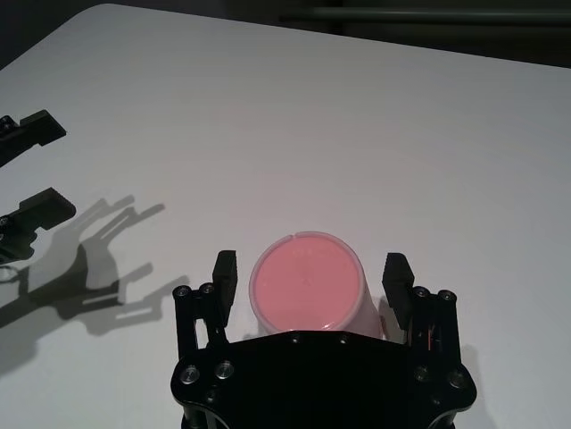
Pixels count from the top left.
deeper object, the spot at x=128, y=29 vs the spot at x=227, y=214: spot at x=128, y=29
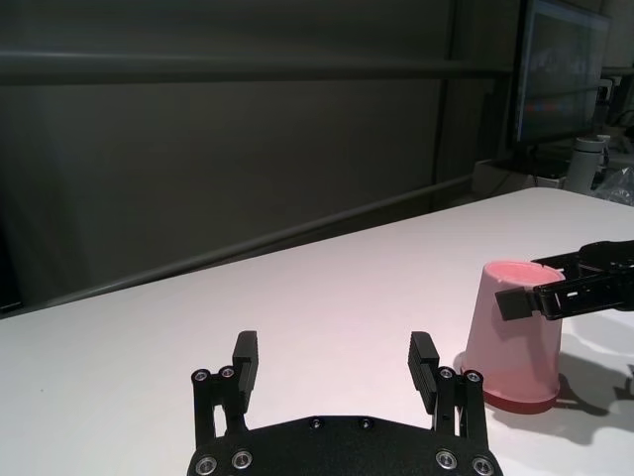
deeper object, the spot at x=109, y=146 vs the spot at x=389, y=305: spot at x=109, y=146
